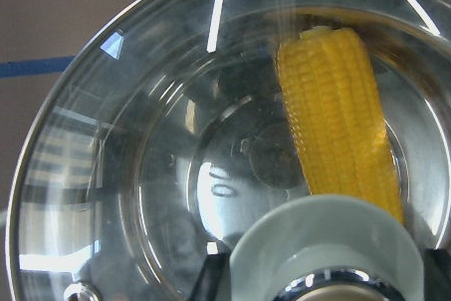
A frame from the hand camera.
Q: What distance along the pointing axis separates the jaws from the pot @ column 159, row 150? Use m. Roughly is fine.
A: 0.08 m
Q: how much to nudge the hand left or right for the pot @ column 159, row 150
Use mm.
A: left by 81 mm
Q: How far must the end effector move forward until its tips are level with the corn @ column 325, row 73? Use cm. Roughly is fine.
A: 7 cm
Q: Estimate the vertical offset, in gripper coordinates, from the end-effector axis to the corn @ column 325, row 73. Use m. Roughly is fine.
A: up by 0.07 m
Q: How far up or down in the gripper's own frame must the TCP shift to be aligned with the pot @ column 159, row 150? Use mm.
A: up by 25 mm
